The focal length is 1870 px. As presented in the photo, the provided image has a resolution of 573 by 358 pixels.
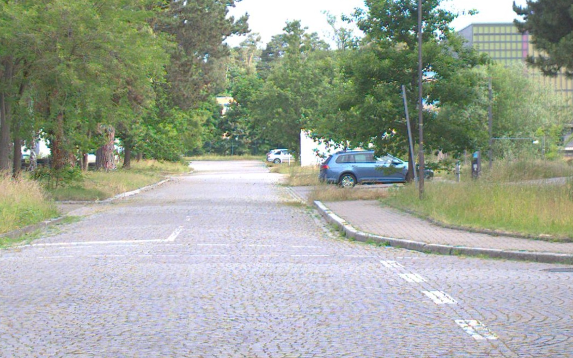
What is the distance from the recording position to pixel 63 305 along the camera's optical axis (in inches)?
676

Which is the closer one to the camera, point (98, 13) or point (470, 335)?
point (470, 335)

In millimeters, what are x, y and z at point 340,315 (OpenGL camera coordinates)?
(472, -1179, -16249)

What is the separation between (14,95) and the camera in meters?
56.2

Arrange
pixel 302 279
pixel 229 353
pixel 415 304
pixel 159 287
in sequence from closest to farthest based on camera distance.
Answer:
pixel 229 353 → pixel 415 304 → pixel 159 287 → pixel 302 279

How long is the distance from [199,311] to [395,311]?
1.73m

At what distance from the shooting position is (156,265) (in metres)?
23.2

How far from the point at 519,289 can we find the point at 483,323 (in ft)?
12.4

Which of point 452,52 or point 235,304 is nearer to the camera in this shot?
point 235,304

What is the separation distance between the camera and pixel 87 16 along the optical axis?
174 ft

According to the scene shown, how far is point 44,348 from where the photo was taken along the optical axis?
13.8 metres

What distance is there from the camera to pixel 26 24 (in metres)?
55.9

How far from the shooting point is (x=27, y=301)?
17.9m

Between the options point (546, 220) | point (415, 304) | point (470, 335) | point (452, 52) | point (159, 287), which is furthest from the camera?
point (452, 52)

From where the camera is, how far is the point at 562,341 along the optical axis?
46.2 feet

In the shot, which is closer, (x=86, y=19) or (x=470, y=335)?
(x=470, y=335)

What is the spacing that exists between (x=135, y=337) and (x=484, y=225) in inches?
700

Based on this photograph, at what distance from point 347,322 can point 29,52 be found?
131 ft

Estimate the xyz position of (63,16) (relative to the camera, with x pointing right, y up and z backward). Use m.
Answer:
(-6.41, 4.64, -53.61)

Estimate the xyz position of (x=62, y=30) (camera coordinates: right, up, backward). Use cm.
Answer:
(-641, 422, -5321)

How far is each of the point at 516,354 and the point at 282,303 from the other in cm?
454

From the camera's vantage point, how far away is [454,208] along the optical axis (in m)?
36.0

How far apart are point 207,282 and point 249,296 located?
1965mm
